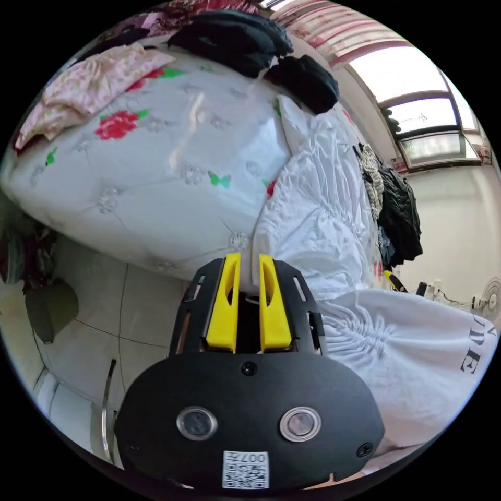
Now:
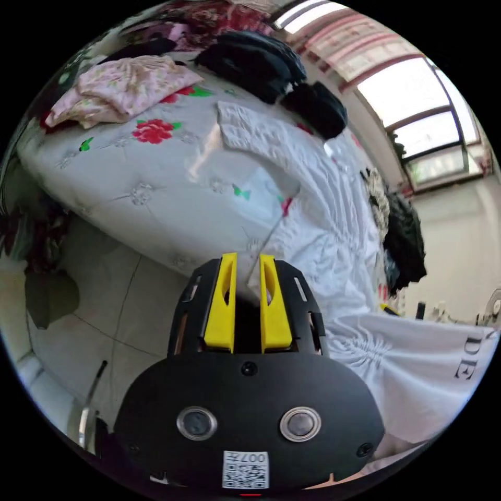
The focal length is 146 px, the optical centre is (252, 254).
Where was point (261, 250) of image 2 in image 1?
[247, 244]
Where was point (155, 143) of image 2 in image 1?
[119, 138]
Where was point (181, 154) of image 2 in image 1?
[149, 146]
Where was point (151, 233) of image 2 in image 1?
[125, 240]
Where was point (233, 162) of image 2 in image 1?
[208, 145]
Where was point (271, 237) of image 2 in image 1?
[257, 227]
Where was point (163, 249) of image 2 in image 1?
[140, 255]
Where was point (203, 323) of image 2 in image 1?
on the gripper
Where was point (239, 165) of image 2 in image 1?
[215, 149]
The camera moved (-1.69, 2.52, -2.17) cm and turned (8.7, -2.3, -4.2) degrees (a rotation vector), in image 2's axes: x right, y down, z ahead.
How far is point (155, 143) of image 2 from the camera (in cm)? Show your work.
Match in image 1: (119, 138)
Lens distortion: too large to triangulate
Depth by eye ≈ 18.6 cm
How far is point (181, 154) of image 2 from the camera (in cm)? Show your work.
Match in image 1: (149, 146)
Lens distortion: too large to triangulate
Depth by eye ≈ 21.2 cm
